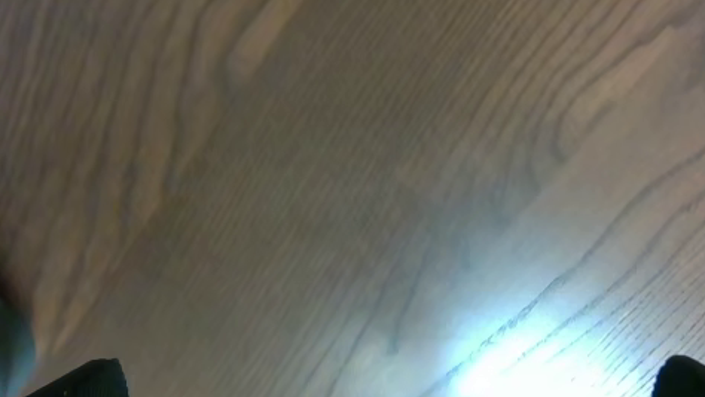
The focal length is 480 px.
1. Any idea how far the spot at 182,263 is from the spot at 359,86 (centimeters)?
16.1 cm
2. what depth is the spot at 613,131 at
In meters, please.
0.278 m
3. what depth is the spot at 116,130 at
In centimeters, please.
31.3 cm
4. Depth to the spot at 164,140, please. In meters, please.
0.311 m
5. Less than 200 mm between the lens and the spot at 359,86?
no
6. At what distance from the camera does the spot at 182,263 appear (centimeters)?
32.3 cm
